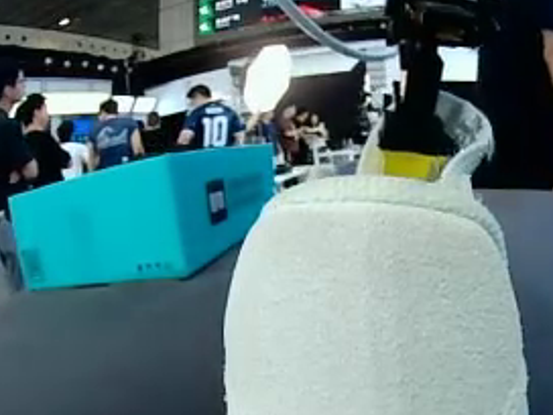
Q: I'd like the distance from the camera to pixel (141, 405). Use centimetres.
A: Around 22.8 cm.
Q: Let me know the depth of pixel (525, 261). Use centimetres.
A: Around 39.3 cm.
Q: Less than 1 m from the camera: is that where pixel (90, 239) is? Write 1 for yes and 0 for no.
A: 1
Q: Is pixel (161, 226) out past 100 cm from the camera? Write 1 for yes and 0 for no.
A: 0
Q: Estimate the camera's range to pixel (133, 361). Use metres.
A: Around 0.290 m.
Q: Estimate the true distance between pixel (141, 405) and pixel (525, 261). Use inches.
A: Around 15.2 in.
